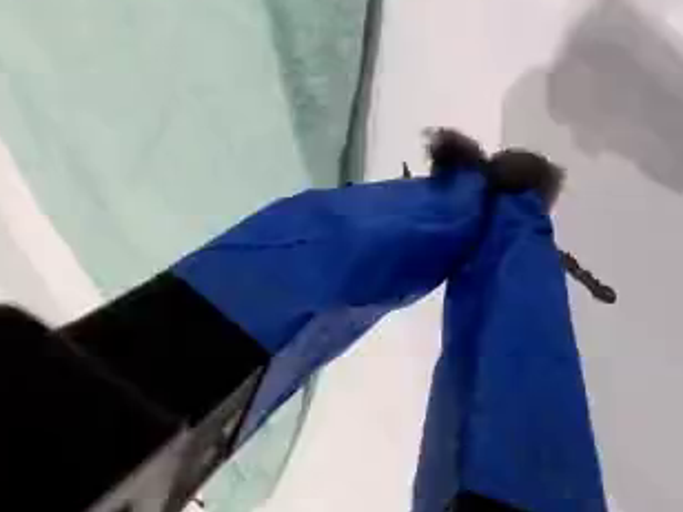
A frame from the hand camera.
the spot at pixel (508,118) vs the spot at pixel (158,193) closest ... The spot at pixel (508,118)
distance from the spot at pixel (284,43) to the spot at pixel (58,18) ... 9.5 cm
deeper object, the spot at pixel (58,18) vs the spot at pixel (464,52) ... The spot at pixel (58,18)
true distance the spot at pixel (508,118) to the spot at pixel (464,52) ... 1.3 cm
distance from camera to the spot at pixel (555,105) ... 15.7 cm
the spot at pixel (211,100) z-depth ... 22.4 cm
